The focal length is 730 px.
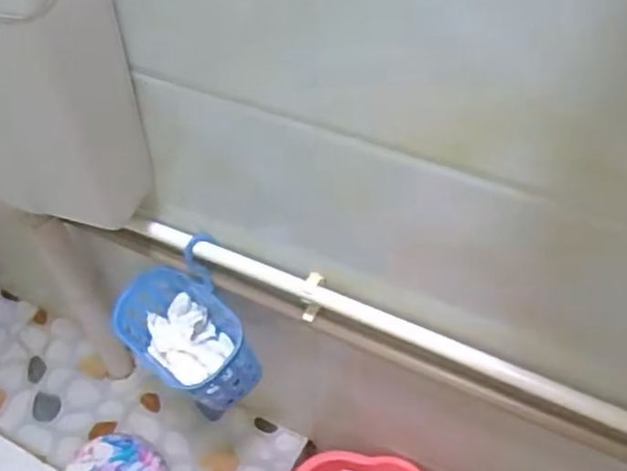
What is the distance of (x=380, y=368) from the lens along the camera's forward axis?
3.596ft

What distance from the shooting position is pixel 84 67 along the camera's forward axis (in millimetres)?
601

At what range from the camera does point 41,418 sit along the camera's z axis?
1.256 metres

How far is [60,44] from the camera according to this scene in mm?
557

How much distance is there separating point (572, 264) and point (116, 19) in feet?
1.499

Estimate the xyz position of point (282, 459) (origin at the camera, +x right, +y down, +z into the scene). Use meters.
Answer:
(-0.056, 0.386, 1.237)

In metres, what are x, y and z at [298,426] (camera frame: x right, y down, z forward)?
(-0.028, 0.327, 1.233)

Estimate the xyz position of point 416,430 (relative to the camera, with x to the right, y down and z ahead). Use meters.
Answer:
(0.158, 0.308, 1.161)

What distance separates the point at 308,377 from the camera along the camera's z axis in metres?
1.151

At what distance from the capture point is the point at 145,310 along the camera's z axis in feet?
3.172

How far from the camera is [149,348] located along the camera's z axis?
943mm

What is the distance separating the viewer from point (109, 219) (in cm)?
78.4

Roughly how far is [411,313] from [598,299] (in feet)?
0.657

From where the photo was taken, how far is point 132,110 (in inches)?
28.33

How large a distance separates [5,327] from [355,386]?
701 millimetres

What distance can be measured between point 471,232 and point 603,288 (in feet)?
0.405

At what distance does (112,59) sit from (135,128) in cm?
9.8

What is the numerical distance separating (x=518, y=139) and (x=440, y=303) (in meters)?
0.260
